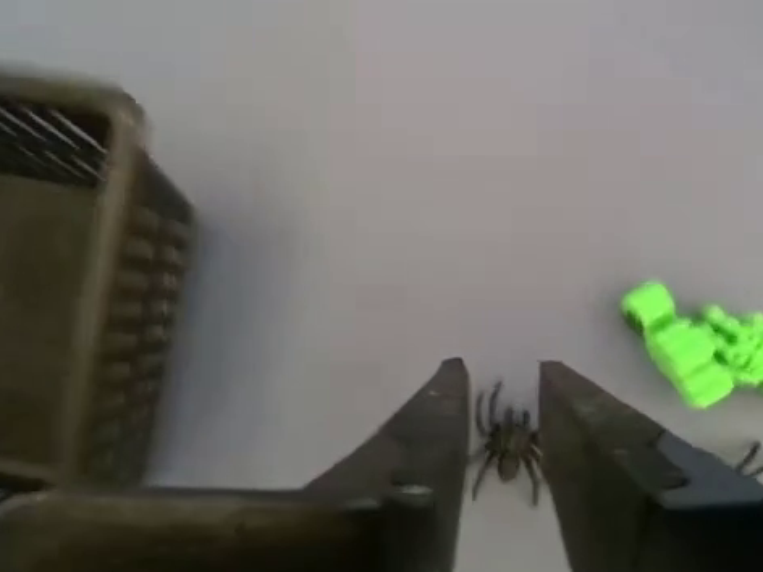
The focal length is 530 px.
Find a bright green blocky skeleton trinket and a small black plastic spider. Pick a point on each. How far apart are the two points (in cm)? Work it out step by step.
Bright green blocky skeleton trinket: pixel (715, 353), depth: about 14.0 cm
Small black plastic spider: pixel (510, 450), depth: about 14.4 cm
Offset across the image: about 6.1 cm
Depth offset = 14.4 - 14.0 = 0.4 cm
Distance = sqrt(offset across the image^2 + depth offset^2) = sqrt(6.1^2 + 0.4^2) = 6.1 cm
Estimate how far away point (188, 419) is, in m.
0.146
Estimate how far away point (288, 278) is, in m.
0.147
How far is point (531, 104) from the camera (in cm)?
14.7
